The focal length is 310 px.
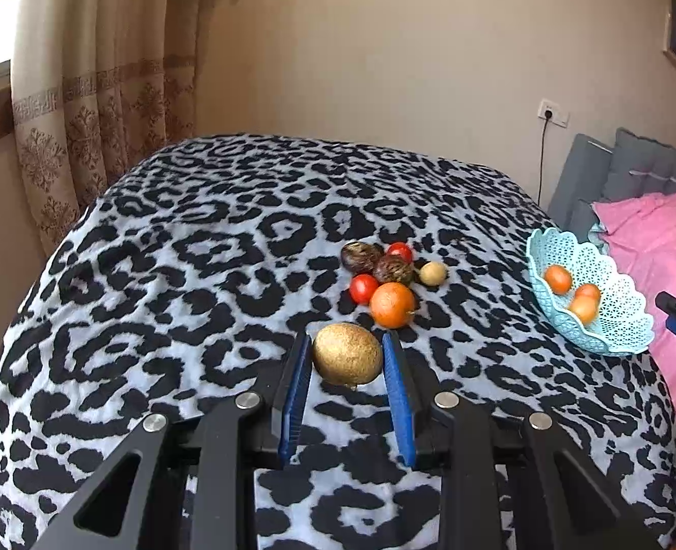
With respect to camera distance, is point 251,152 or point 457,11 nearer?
point 251,152

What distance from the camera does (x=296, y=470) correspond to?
17.1 cm

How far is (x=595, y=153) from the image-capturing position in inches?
39.61

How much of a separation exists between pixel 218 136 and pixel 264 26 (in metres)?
0.771

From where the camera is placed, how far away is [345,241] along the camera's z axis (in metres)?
0.360

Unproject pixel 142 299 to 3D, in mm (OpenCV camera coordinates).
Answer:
(-180, 24, 249)

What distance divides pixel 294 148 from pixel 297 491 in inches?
20.75

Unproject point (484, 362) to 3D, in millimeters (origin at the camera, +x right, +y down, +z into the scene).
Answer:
(132, 81, 257)

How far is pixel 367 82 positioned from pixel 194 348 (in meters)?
1.190

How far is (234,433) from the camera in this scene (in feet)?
0.215

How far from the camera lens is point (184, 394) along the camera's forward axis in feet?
0.637

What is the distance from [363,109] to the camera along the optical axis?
1139 mm

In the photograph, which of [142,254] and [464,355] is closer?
[464,355]

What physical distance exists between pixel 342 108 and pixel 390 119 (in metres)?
0.201

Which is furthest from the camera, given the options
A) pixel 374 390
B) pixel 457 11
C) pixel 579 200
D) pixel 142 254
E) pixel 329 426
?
pixel 579 200

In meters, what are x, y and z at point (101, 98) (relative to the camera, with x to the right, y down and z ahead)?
(-0.554, -0.397, 0.484)

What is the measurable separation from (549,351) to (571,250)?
7.53 inches

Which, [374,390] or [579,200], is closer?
[374,390]

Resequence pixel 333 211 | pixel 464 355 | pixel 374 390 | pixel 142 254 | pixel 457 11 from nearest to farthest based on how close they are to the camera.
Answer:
1. pixel 374 390
2. pixel 464 355
3. pixel 142 254
4. pixel 333 211
5. pixel 457 11

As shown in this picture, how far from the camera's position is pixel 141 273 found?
270 millimetres

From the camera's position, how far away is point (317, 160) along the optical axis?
51.4 centimetres

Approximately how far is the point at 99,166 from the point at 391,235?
2.153 feet

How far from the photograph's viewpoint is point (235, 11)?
2.783ft
